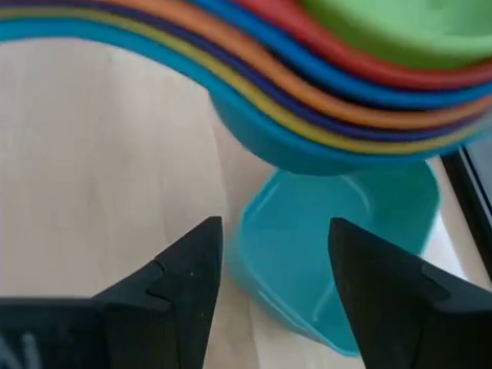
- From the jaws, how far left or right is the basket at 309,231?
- Right: 4.1 centimeters
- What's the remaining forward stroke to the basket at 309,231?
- 13.1 centimeters
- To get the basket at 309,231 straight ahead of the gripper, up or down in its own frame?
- Down
